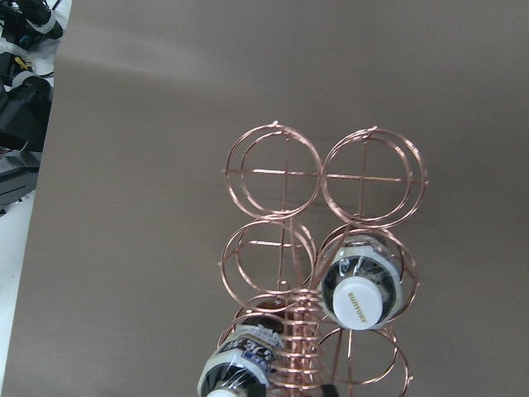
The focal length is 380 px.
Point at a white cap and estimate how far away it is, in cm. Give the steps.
Position in the image: (357, 298)
Opposite edges: (333, 303), (382, 303)
Size in the image = 382 − 333 = 49 px
Physical size ≈ 3.7 cm
Depth = focal length × physical size ÷ size in the image = 380 × 3.7 ÷ 49 = 28.7 cm
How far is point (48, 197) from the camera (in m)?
0.568
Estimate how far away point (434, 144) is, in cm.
51.1
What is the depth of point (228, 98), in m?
0.537
